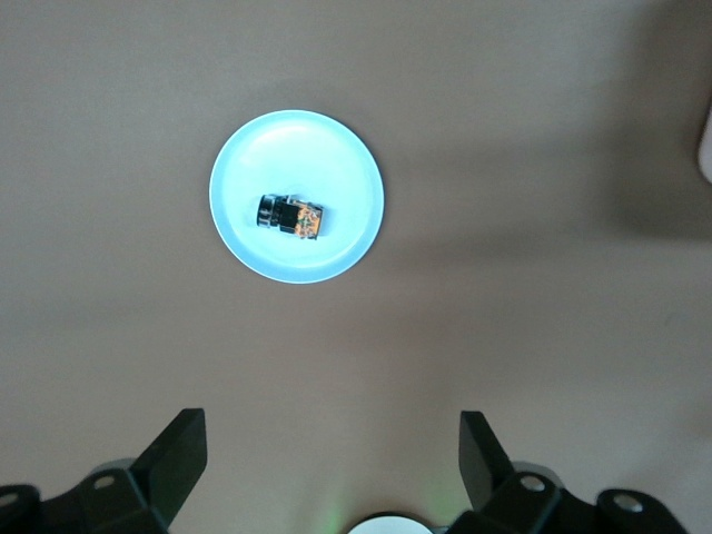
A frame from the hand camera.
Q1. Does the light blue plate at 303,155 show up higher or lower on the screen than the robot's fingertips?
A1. Higher

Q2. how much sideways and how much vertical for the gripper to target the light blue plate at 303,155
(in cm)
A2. Left by 5.0 cm, up by 16.0 cm

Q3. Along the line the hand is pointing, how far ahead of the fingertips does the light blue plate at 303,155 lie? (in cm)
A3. 31.1 cm

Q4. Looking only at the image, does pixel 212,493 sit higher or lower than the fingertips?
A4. Lower

